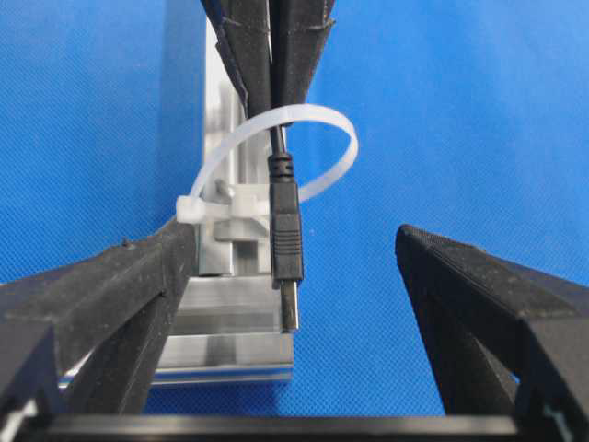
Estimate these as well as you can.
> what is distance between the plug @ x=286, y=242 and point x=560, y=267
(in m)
0.125
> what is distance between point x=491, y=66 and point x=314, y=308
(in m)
0.140
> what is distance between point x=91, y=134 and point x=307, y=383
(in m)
0.130
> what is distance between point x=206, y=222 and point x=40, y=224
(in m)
0.075
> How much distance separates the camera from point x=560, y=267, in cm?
21.9
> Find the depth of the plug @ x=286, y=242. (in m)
0.148
